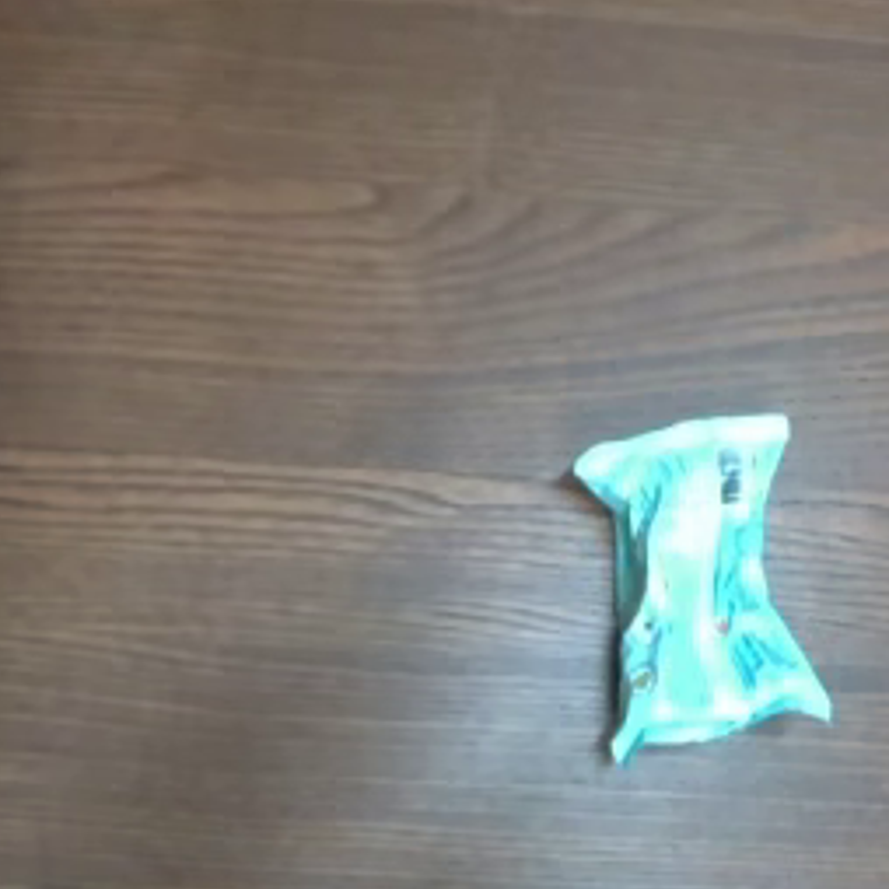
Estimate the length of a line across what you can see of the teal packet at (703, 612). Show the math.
Physical size ≈ 12.2 cm
Endpoints: (675, 423), (722, 735)
Apparent size = √((722 - 675)² + (735 - 423)²) = 316 px
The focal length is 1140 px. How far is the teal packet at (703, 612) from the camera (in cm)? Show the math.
Depth = focal length × physical size / apparent size = 1140 × 12.2 / 316 = 44.0 cm
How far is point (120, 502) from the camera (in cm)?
43.7
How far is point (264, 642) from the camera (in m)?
0.432
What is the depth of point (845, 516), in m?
0.467
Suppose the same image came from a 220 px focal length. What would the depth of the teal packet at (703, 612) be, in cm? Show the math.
Depth = focal length × physical size / apparent size = 220 × 12.2 / 316 = 8.5 cm
